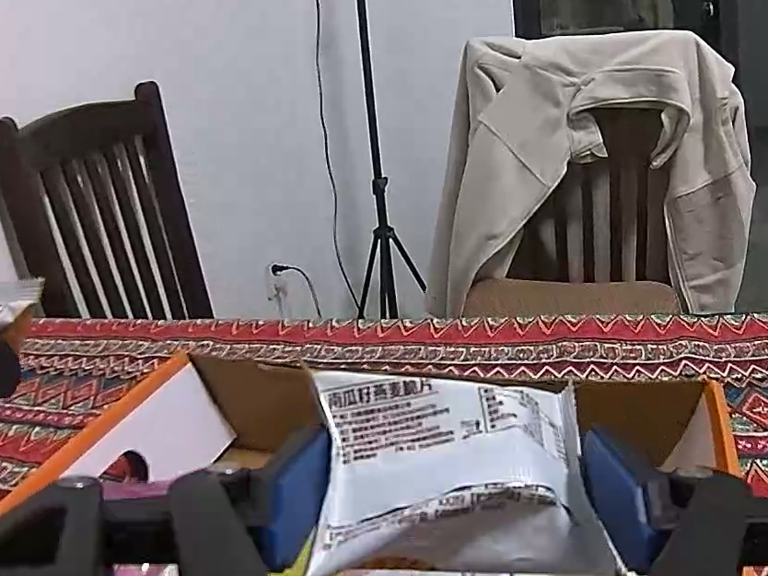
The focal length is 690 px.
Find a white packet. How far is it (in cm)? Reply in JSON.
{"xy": [446, 475], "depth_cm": 12.3}
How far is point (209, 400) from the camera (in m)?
0.428
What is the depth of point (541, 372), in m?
0.512
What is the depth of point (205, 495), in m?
0.084
